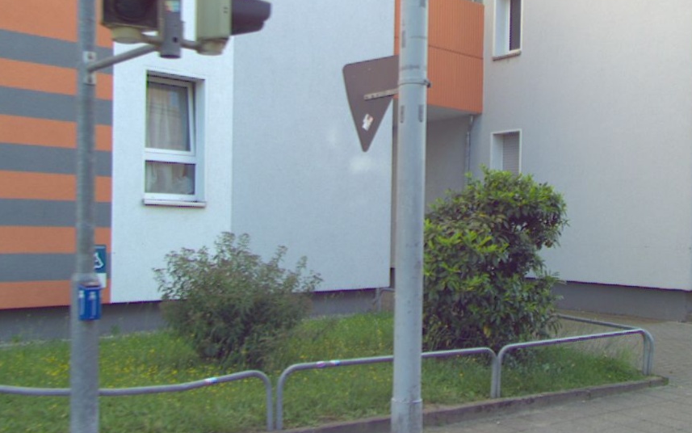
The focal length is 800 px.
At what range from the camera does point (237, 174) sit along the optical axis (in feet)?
33.9

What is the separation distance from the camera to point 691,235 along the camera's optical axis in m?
12.8

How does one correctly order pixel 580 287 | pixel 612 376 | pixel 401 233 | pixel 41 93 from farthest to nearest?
pixel 580 287, pixel 41 93, pixel 612 376, pixel 401 233

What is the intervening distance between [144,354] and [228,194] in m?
3.22

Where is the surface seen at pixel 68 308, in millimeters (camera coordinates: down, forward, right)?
(1010, 8949, -3142)

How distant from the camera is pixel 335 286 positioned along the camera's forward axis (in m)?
11.5

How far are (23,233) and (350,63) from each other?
13.9ft

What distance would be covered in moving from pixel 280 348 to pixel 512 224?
286 cm

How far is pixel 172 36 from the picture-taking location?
385 cm

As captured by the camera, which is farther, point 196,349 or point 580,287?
point 580,287

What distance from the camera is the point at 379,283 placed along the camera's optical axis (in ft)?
39.5

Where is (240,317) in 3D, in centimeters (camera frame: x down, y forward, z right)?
(82, 673, -90)

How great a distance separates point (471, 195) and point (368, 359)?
6.74 ft

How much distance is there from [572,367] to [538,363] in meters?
0.32

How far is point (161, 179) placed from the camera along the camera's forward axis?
9872 millimetres

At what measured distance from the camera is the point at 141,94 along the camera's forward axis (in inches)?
370

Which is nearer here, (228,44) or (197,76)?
(228,44)

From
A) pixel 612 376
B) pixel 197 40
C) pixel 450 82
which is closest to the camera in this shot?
pixel 197 40

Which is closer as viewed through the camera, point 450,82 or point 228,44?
point 228,44

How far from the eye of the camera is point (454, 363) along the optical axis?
7.37 m

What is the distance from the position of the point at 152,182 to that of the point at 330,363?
12.9ft

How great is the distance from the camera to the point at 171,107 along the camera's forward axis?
33.0 ft

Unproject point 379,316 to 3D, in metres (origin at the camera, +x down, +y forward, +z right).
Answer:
(1.22, 10.16, 0.43)
